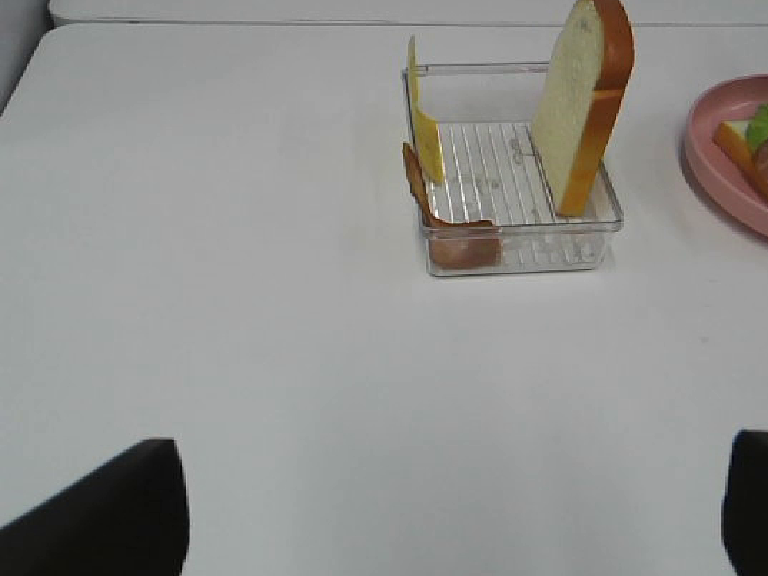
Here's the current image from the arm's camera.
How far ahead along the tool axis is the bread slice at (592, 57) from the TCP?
~0.38 meters
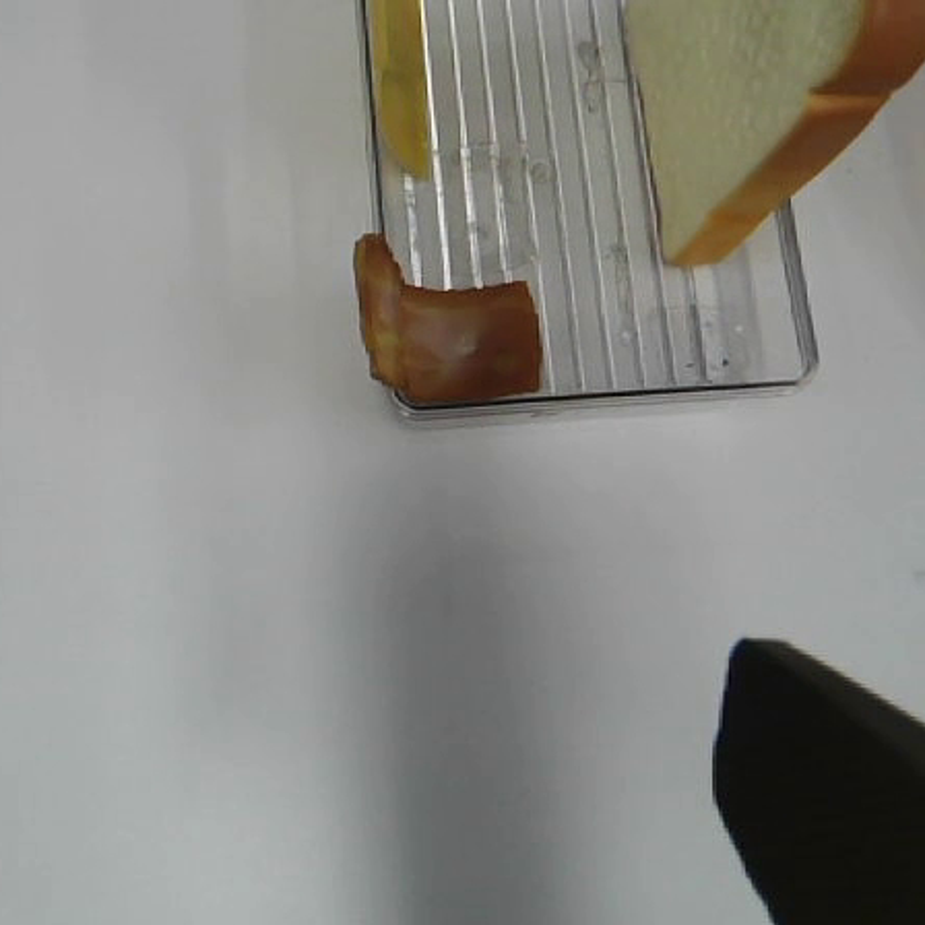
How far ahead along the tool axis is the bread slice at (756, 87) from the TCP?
~0.22 meters
